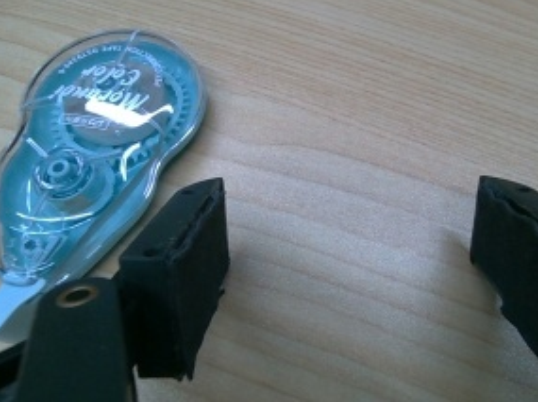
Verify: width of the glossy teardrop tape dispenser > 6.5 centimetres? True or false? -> false
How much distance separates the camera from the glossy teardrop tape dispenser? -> 11.7 centimetres
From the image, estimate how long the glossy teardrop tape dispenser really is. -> 8.0 centimetres
